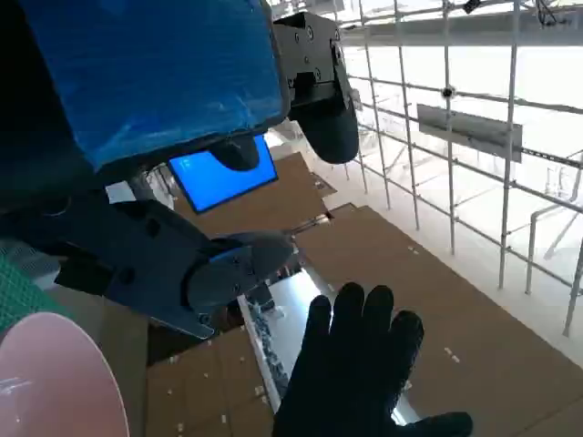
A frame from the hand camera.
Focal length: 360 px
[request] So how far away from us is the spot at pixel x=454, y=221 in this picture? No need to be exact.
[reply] 368 centimetres.
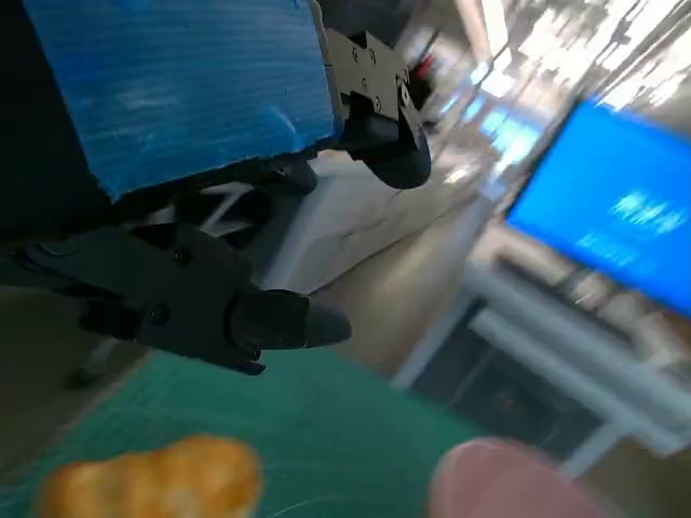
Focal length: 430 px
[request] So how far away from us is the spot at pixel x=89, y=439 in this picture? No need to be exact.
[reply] 26 centimetres.
